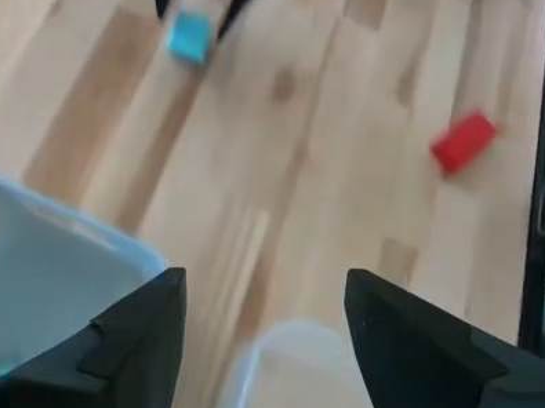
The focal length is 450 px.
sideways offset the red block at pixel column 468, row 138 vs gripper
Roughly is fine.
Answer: right: 7 in
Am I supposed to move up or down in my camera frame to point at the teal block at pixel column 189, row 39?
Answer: up
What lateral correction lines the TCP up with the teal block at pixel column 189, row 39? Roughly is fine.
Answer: left: 2 in
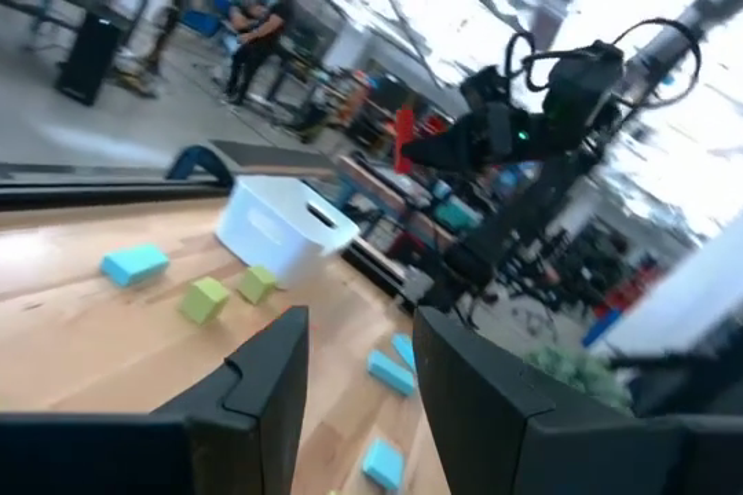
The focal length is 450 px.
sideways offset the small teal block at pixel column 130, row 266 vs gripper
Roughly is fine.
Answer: left: 7 in
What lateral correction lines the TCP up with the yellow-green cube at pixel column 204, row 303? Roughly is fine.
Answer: left: 5 in
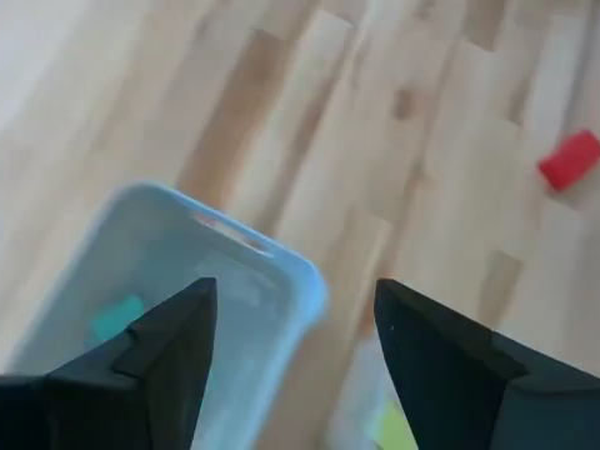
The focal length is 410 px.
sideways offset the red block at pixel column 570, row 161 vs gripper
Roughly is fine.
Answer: right: 10 in
